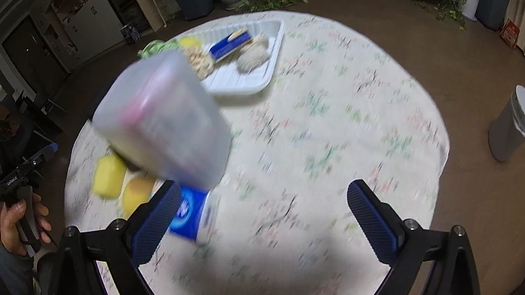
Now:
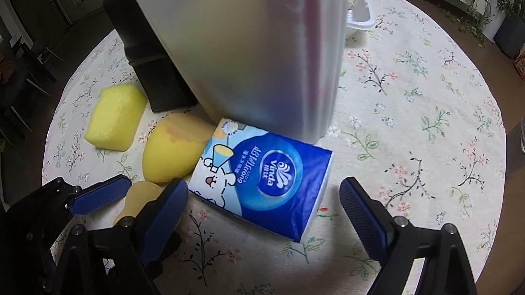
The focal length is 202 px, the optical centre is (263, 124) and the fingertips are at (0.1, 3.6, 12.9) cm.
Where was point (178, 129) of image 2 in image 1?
[136, 187]
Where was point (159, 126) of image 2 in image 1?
[128, 185]
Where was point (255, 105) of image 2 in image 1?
[168, 173]
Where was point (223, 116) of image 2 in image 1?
[157, 177]
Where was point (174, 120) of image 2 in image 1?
[134, 182]
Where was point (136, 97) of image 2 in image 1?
[118, 165]
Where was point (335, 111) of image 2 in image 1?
[227, 166]
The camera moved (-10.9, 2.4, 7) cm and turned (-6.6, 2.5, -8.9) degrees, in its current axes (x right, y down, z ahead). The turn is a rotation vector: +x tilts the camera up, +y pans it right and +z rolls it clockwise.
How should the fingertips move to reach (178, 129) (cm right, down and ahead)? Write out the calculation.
Match in image 1: (136, 187)
Lens distortion: too large to triangulate
Estimated depth ~ 11.8 cm
Right of the camera ~ -5.3 cm
Down from the camera ~ 0.3 cm
Offset = (right, down, depth) - fingertips = (-5.3, 0.3, 11.8) - (0.1, 3.6, 12.9) = (-5.4, -3.3, -1.1) cm
Is that point where the fingertips would close? no
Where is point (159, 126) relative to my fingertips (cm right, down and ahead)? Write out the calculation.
Match in image 1: (128, 185)
Lens distortion: too large to triangulate
Estimated depth ~ 11.8 cm
Right of the camera ~ -6.7 cm
Down from the camera ~ 0.1 cm
Offset = (right, down, depth) - fingertips = (-6.7, 0.1, 11.8) - (0.1, 3.6, 12.9) = (-6.8, -3.5, -1.1) cm
Is that point where the fingertips would close? no
